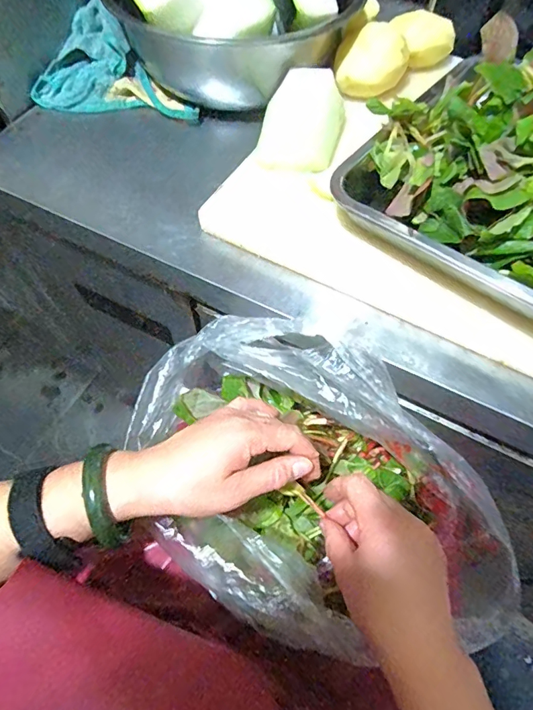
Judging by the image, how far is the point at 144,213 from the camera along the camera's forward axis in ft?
1.486

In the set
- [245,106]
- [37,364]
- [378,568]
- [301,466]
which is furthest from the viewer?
[37,364]

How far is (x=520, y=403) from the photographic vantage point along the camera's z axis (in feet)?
1.169

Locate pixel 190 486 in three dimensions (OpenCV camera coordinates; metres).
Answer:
(-0.053, 0.091, 0.311)

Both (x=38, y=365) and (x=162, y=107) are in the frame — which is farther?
(x=38, y=365)

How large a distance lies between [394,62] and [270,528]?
0.506 m

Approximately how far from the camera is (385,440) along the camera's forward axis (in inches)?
15.94

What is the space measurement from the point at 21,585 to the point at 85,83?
1.733 ft

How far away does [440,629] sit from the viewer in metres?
0.276

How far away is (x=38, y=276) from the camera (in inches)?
42.83

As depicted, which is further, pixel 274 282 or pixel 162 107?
pixel 162 107

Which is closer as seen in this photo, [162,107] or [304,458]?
[304,458]

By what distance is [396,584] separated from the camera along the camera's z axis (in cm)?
28.4

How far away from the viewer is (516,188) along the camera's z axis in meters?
0.331

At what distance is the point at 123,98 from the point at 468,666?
62.8cm

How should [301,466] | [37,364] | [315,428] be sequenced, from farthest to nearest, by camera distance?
[37,364] > [315,428] > [301,466]

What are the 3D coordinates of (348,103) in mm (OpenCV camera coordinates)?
(91, -278, 492)

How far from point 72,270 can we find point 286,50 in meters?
0.827

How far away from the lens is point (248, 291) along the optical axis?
15.87 inches

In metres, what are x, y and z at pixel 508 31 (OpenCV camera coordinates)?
(0.206, -0.276, 0.381)

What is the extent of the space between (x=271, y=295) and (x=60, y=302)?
90.7 centimetres

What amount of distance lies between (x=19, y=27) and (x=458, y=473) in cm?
63.2

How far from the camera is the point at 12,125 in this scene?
0.519 m
